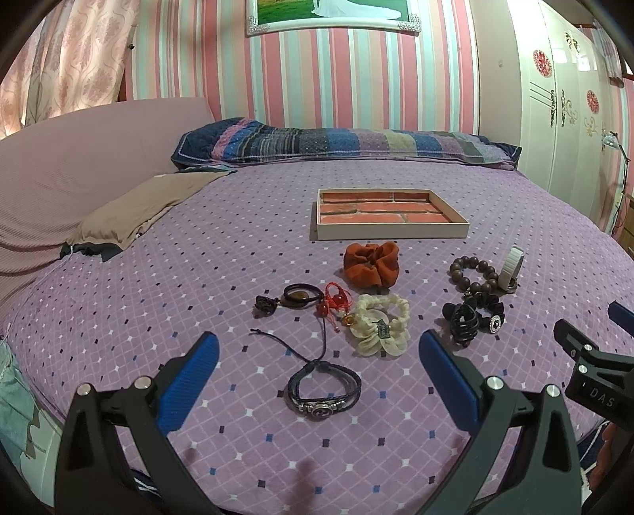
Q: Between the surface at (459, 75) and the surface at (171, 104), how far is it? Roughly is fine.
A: About 221 centimetres
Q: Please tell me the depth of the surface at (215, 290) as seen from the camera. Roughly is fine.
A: About 35 centimetres
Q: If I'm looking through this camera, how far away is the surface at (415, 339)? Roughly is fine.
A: About 27 centimetres
